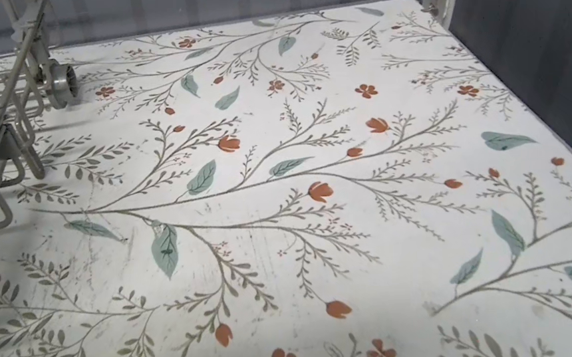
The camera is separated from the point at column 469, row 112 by 335 mm.
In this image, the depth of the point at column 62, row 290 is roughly 235 mm.
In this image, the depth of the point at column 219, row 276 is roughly 242 mm.
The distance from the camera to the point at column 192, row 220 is 268 mm.
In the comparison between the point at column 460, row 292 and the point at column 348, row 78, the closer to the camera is the point at column 460, row 292.
